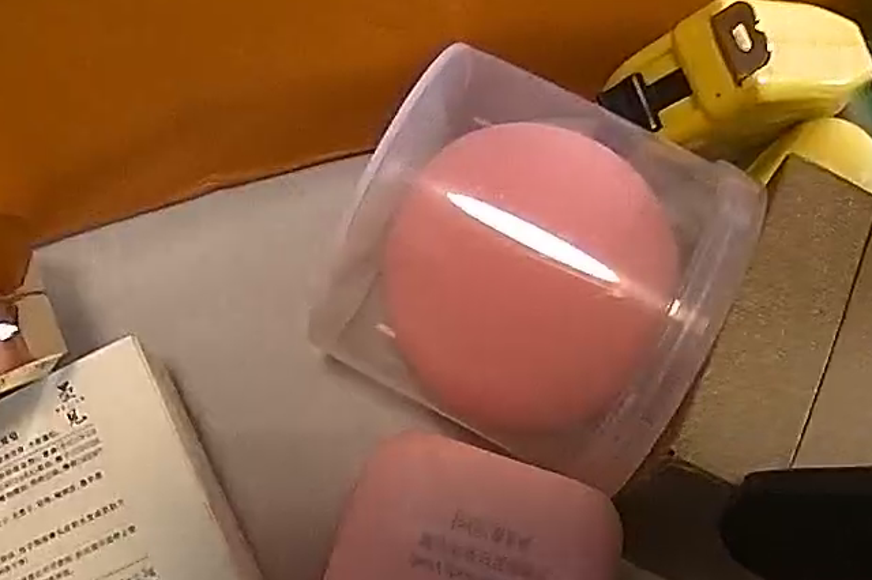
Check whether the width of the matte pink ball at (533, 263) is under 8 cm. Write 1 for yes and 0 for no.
1
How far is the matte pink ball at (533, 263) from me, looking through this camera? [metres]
0.147 m
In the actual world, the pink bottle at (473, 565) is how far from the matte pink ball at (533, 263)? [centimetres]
4.5 cm
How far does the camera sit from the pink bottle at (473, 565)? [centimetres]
13.9 cm
